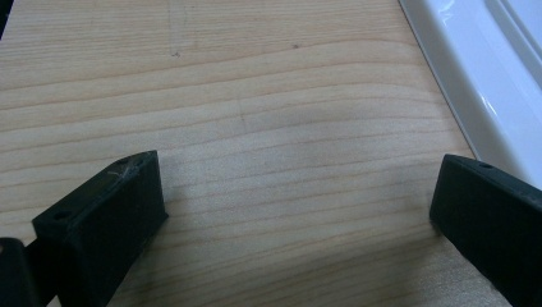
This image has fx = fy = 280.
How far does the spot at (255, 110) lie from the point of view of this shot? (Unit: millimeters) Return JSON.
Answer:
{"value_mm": 114}
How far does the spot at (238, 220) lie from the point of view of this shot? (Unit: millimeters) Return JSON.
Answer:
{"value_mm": 95}
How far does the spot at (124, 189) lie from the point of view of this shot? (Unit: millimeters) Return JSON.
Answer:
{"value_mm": 68}
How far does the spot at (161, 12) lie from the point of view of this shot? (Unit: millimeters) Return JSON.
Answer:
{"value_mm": 137}
